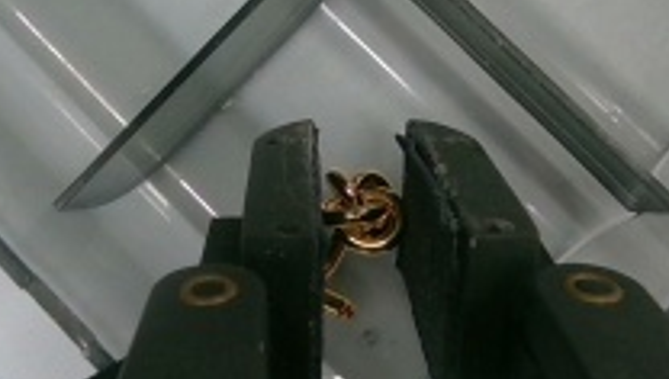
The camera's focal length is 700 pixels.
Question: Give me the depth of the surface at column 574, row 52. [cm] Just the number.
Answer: 11.2

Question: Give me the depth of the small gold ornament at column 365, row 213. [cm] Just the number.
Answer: 9.1

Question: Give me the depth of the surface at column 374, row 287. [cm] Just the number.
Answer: 11.4

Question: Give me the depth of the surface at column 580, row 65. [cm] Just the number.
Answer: 11.2

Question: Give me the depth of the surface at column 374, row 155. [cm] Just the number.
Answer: 11.4

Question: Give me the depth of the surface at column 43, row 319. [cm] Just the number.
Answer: 12.2

